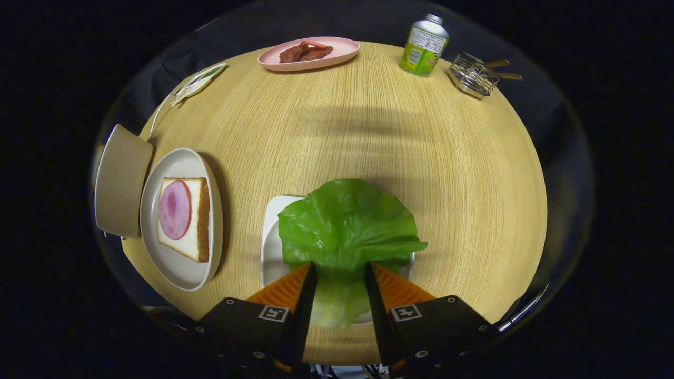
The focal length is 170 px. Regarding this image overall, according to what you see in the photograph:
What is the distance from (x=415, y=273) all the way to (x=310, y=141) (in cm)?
19.9

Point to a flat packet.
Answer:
[199,83]

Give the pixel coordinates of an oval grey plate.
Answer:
(181, 277)

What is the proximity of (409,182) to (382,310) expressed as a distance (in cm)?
13.9

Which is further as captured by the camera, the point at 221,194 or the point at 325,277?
the point at 221,194

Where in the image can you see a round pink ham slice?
(175, 208)

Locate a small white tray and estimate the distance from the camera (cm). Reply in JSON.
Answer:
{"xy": [271, 239], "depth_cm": 15.3}

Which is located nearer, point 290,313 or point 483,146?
point 290,313

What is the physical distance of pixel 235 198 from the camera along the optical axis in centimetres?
16.9

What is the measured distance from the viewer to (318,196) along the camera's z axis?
147mm

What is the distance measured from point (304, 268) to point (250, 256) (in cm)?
7.1

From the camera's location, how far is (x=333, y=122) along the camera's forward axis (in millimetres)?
188

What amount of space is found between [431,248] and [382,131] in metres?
0.159

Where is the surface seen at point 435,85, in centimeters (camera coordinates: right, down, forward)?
(17.2, -23.5, 21.5)

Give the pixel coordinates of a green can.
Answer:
(424, 45)

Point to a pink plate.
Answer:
[342, 50]

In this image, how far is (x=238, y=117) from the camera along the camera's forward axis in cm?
19.6

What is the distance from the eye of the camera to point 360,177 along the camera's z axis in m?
0.172

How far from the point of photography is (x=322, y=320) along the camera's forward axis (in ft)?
0.397

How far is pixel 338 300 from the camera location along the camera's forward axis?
0.125m

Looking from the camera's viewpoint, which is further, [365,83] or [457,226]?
[365,83]

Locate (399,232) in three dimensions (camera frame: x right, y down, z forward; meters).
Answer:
(0.051, 0.036, 0.141)

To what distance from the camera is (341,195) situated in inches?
5.68
